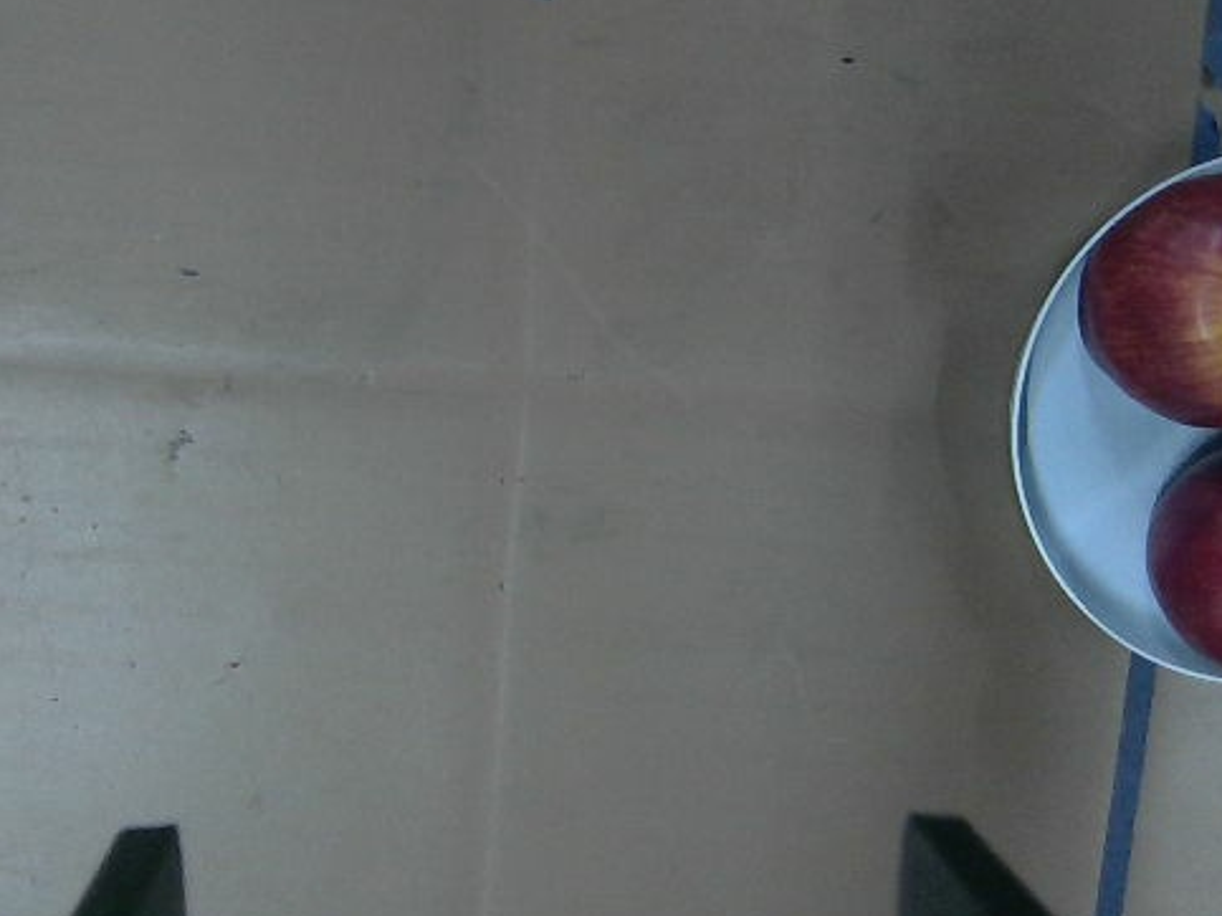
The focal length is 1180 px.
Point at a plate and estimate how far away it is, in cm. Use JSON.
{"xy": [1091, 451], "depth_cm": 40.1}
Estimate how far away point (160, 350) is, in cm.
40.8
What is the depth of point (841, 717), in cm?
42.2
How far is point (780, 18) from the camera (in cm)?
39.4
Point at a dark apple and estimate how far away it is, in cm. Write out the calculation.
Location: (1165, 292)
Endpoints: (1166, 188), (1166, 416)
Span in the image = 416 - 188 = 228 px
Real span: about 6.9 cm
Depth = focal length * real span / span in the image = 1180 * 6.9 / 228 = 35.7 cm
